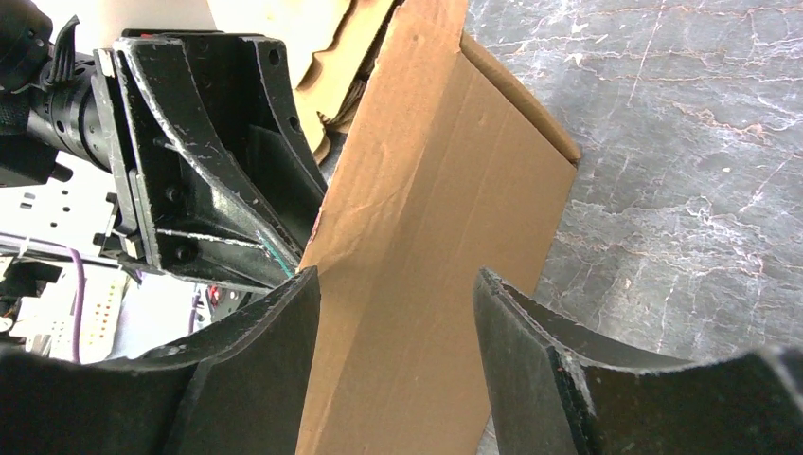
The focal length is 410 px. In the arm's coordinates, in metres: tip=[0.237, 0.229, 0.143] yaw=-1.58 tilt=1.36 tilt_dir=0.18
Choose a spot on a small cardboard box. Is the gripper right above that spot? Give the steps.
Small cardboard box: pixel (447, 194)
Spot straight below the gripper: (545, 323)
Offset right in the image ≈ 0.008 m (measured in the arm's xy plane; from this camera angle, the point appears left of the landing spot)
Offset up in the image ≈ 0.040 m
Image right, in the arm's axes = (cos(yaw), sin(yaw)) = (cos(-1.58), sin(-1.58)) = (-0.009, -1.000)
Image up, in the arm's axes = (-sin(yaw), cos(yaw)) = (1.000, -0.009)
Move = offset right × image right + offset up × image up = 0.008 × (-0.009, -1.000) + 0.040 × (1.000, -0.009) = (0.040, -0.008) m
Goal = tip + move = (0.237, 0.229) + (0.040, -0.008) = (0.277, 0.221) m
Distance to move = √(0.040² + (-0.008)²) = 0.041 m
Lined up (within 0.02 m)? 0.041 ≥ 0.02, so no
